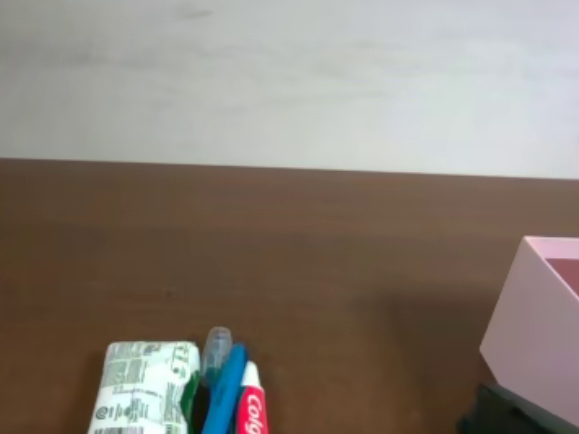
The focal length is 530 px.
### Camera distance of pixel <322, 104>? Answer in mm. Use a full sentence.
As far as I can tell, pixel <322, 104> is 605 mm from the camera.

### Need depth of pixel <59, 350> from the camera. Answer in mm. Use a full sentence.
Looking through the camera, pixel <59, 350> is about 332 mm away.

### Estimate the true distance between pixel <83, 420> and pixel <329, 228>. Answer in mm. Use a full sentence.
The segment joining pixel <83, 420> and pixel <329, 228> has a length of 299 mm.

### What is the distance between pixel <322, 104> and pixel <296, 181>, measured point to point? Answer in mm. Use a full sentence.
Between pixel <322, 104> and pixel <296, 181>, the distance is 90 mm.

